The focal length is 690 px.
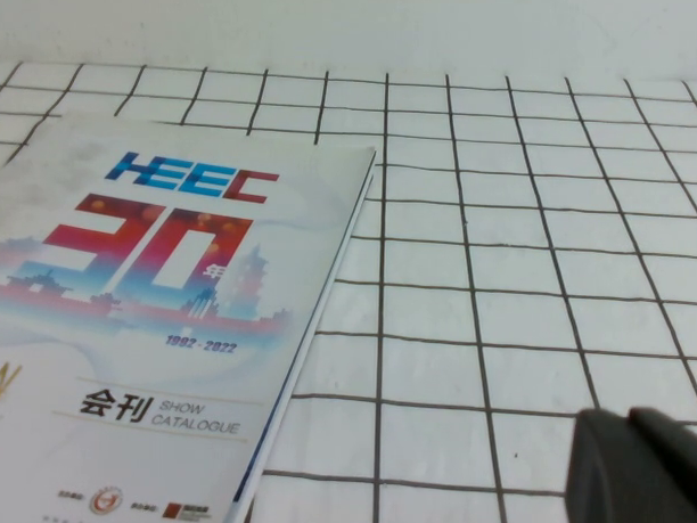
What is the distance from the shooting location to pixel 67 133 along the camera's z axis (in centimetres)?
45.0

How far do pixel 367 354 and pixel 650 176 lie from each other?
25.3 cm

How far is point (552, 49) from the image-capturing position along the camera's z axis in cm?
55.2

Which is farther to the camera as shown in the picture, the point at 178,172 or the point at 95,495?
the point at 178,172

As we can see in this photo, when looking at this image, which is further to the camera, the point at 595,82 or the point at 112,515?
the point at 595,82

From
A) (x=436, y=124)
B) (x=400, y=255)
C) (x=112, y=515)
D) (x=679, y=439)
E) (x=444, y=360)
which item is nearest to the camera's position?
(x=679, y=439)

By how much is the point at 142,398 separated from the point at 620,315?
0.237 metres

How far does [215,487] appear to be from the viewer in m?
0.253

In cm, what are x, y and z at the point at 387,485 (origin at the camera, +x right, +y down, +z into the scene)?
(1.6, 8.9, 27.4)

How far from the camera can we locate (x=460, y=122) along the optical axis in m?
0.506

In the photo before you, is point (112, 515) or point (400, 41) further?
point (400, 41)

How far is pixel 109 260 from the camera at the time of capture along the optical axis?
1.156 feet

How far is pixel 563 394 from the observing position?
0.313 metres

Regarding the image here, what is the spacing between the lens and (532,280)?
374mm

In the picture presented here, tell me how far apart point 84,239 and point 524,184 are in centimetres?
26.7

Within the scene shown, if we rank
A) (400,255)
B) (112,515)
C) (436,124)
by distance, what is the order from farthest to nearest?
(436,124) → (400,255) → (112,515)

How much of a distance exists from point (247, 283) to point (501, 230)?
158mm

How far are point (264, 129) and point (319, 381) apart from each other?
236 mm

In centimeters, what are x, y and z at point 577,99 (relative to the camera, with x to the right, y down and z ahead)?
(17.7, -12.5, 54.0)

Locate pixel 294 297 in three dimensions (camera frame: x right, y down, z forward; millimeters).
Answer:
(-26, 18, 333)

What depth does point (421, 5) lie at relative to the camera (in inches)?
20.81

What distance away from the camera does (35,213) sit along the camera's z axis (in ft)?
1.251

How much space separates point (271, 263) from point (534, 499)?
167mm
